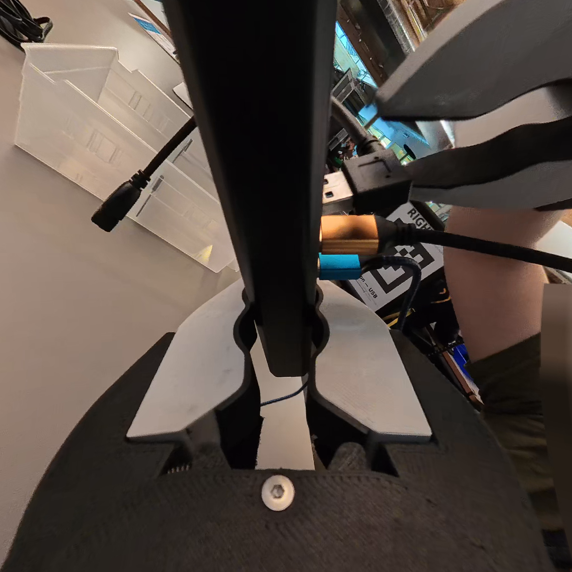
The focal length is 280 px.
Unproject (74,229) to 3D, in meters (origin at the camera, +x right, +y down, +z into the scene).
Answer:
(-0.225, -0.059, 0.300)

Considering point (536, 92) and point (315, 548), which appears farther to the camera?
point (536, 92)

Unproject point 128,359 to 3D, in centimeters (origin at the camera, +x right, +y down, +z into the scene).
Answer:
(-14.5, 6.8, 25.3)

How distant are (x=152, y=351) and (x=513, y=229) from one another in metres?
0.327

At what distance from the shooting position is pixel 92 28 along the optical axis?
75.0 centimetres

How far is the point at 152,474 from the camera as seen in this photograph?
0.177 feet

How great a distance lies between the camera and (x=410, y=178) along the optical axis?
0.298ft

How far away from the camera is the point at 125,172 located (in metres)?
0.331

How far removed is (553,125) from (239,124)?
0.096 meters

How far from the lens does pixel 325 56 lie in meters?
0.043

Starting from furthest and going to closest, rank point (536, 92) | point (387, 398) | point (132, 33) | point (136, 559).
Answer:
point (132, 33), point (536, 92), point (387, 398), point (136, 559)

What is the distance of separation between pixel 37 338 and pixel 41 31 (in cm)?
51.2

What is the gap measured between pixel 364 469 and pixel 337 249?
59mm

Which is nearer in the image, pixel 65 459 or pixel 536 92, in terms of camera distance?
pixel 65 459

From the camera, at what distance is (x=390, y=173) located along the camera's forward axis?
0.092 m

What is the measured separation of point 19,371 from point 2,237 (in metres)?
0.126

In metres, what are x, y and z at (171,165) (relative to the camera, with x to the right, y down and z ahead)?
(-0.130, -0.136, 0.325)

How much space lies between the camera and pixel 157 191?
13.62 inches

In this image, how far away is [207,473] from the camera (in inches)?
1.99

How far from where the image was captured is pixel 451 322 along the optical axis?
6.253 feet

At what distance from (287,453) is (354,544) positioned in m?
0.316

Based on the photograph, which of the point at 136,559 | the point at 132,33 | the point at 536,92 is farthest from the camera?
the point at 132,33

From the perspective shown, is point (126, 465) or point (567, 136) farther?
point (567, 136)
